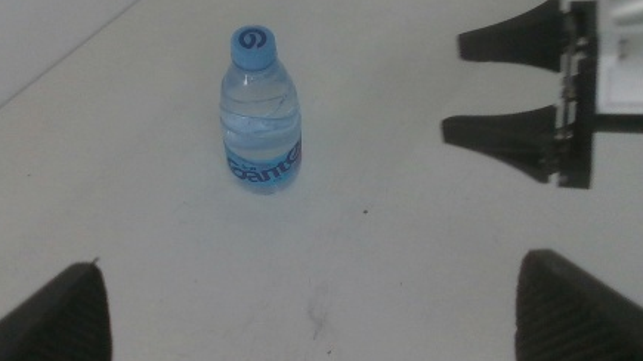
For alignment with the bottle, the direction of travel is left.
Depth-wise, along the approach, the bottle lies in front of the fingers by 14 in.
